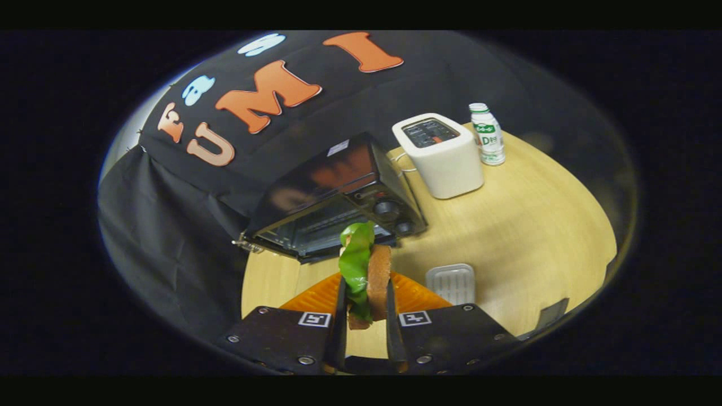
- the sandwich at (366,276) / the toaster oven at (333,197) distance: 15.2 cm
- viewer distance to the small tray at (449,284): 23.7 cm
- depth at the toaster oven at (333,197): 24.4 cm
